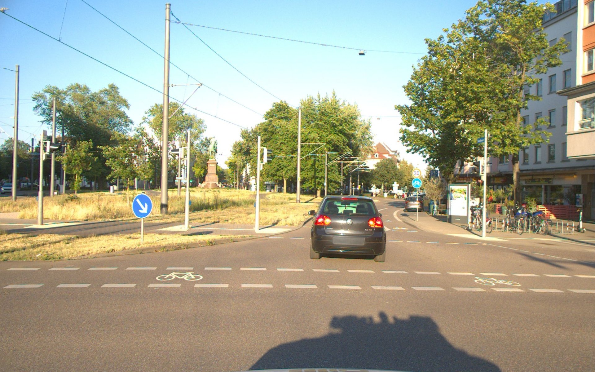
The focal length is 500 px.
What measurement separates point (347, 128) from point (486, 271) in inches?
2684

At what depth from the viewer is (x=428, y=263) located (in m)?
11.3

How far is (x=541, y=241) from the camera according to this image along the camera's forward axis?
19.5m

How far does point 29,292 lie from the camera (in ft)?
23.1

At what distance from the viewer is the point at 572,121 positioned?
1237 inches

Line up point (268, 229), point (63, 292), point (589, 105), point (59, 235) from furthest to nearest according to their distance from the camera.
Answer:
point (589, 105), point (268, 229), point (59, 235), point (63, 292)

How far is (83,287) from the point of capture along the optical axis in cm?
742

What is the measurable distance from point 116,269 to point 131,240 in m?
4.73

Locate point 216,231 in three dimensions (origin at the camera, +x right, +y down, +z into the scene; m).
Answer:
(-3.04, 1.63, 17.65)

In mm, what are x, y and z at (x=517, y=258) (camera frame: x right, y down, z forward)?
(5672, 1890, 13196)

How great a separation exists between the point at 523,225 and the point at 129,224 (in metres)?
18.0

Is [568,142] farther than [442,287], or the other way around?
[568,142]

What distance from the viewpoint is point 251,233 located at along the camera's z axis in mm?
17609

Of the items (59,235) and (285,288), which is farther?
(59,235)

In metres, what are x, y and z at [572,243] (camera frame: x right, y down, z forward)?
(10.50, 2.24, 19.42)

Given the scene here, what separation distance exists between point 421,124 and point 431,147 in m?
2.92

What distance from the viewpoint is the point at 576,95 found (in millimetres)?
31077

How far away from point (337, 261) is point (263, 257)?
1.66 metres

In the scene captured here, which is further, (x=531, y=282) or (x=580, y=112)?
(x=580, y=112)

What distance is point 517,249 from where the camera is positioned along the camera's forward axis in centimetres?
1589

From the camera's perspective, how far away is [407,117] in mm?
40300

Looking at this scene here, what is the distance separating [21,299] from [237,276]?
130 inches

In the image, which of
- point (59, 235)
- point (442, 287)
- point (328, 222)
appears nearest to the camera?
point (442, 287)
